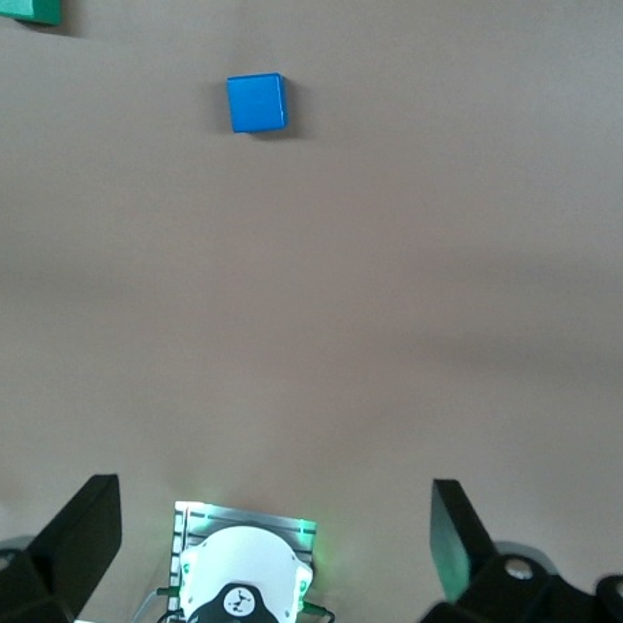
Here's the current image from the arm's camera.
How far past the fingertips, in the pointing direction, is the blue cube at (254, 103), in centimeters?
35.9 centimeters from the fingertips.
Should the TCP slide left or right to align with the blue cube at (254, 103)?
Left, judging by the image.
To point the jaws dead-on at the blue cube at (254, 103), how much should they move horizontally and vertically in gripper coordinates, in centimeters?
The gripper should go 4.4 centimeters to the left and 20.2 centimeters up.
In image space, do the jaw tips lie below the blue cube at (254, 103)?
Yes.
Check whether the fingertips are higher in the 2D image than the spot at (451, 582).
Yes.
